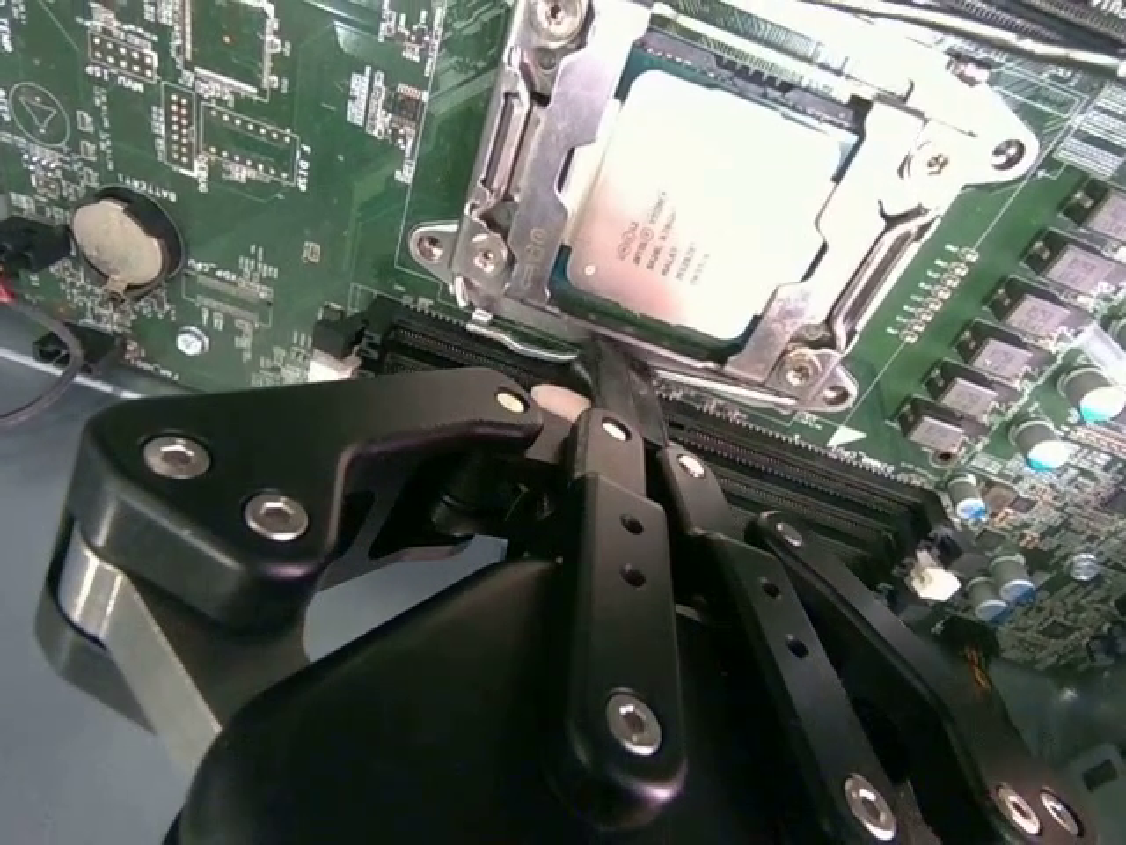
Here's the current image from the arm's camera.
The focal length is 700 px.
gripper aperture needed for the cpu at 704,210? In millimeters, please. 44mm
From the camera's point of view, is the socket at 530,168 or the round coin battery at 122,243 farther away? The round coin battery
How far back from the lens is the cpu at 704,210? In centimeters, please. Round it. 13cm
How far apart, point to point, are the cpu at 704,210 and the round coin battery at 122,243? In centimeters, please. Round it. 13cm
